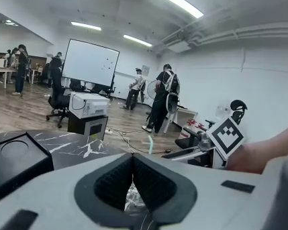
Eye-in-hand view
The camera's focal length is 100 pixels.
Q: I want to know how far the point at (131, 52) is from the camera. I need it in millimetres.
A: About 4564 mm.
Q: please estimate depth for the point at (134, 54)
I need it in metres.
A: 4.653 m.
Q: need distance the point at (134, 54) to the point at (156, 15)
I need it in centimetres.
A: Roughly 243.2 cm.
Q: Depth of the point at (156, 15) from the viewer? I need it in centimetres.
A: 242.0 cm from the camera.
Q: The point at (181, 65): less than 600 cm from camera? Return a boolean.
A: true
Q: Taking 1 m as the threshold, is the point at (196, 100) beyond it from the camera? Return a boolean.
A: true
